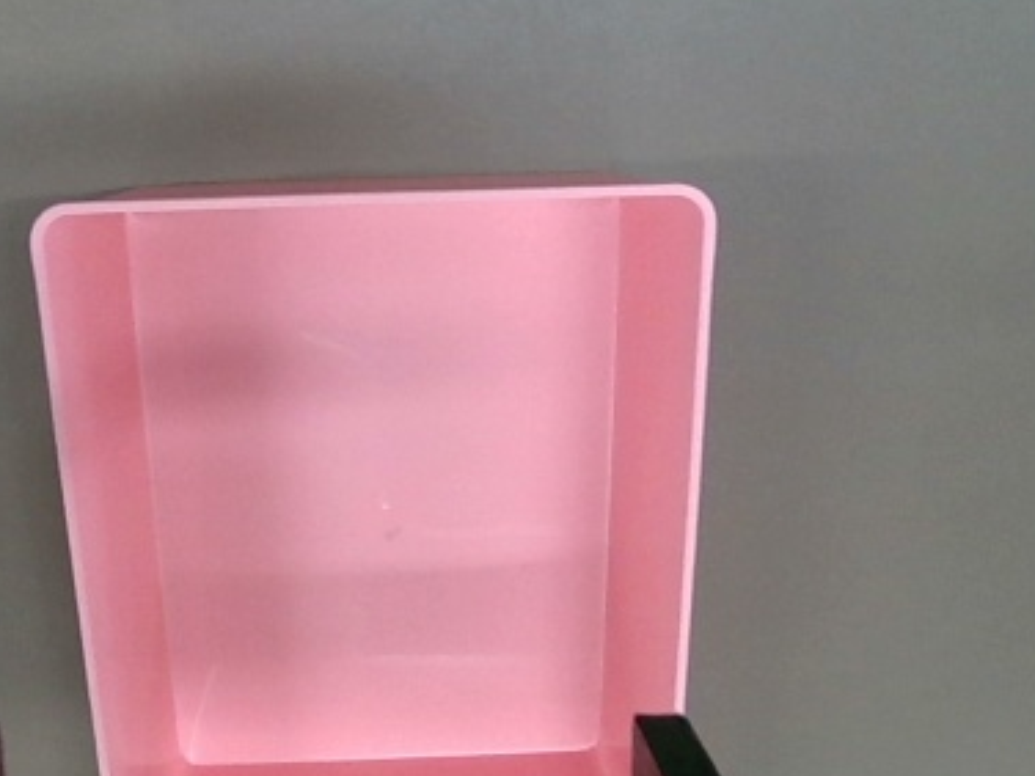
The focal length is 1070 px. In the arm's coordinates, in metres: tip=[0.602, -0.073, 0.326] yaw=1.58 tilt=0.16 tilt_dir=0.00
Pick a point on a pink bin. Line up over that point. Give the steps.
Pink bin: at (378, 546)
Spot straight below the gripper: (357, 278)
Gap right in the picture ≈ 0.009 m
Gap up in the picture ≈ -0.132 m
Picture right, in the arm's axes = (cos(yaw), sin(yaw)) = (cos(1.58), sin(1.58)) = (-0.009, 1.000)
Picture up, in the arm's axes = (-sin(yaw), cos(yaw)) = (-1.000, -0.009)
Move = gap right × picture right + gap up × picture up = 0.009 × (-0.009, 1.000) + (-0.132) × (-1.000, -0.009) = (0.132, 0.010) m
New position = tip + move = (0.602, -0.073) + (0.132, 0.010) = (0.734, -0.063) m
Length of the move = √(0.132² + 0.010²) = 0.132 m
Already lined up (within 0.02 m)? 0.132 ≥ 0.02, so no
